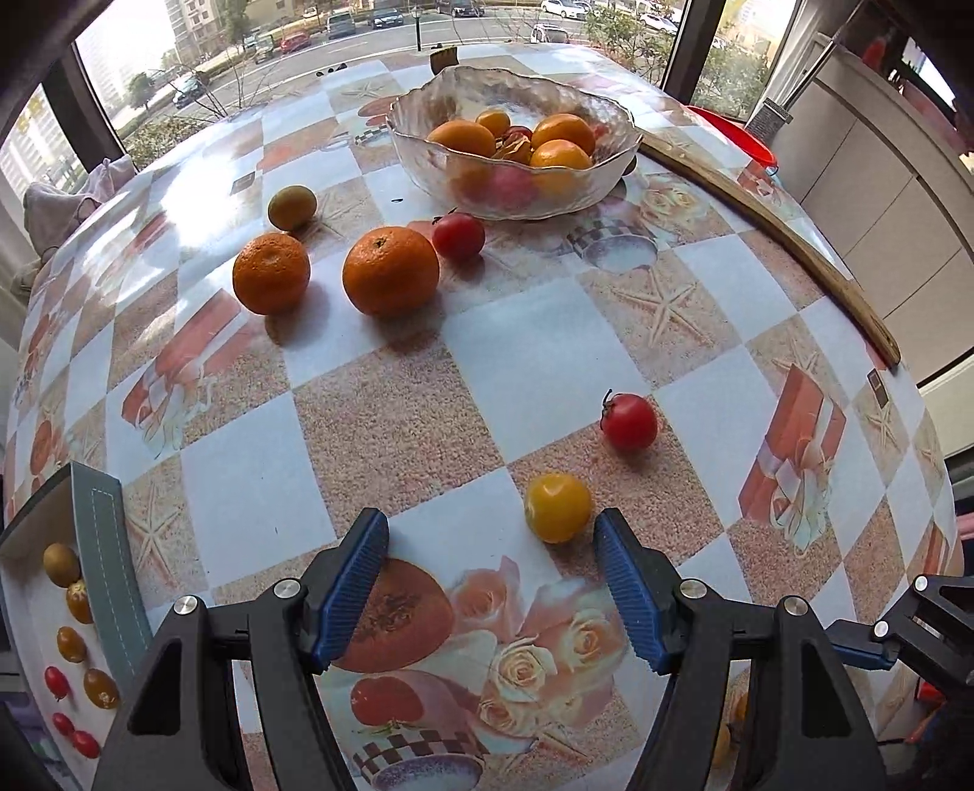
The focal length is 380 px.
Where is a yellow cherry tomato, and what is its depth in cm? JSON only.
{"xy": [557, 506], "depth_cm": 11.1}
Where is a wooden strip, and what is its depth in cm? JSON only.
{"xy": [785, 238], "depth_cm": 17.4}
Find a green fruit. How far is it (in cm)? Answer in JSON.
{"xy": [292, 208], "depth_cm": 15.5}
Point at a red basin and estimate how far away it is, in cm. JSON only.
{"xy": [739, 137], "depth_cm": 75.0}
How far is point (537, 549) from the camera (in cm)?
12.1
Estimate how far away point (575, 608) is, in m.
0.114
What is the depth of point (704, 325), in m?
0.155
